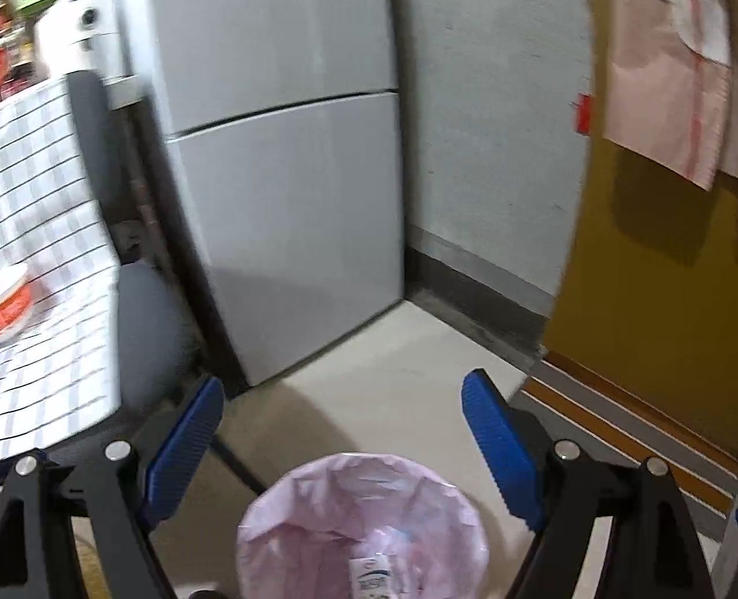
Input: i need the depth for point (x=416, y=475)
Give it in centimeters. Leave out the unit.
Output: 38.4
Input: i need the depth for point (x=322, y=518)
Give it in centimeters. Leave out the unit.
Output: 40.1
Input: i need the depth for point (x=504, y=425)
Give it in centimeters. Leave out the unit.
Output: 8.5
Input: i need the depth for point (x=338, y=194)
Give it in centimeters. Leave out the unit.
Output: 71.6
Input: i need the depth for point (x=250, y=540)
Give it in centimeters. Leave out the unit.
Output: 30.8
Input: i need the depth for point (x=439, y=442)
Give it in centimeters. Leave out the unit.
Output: 69.1
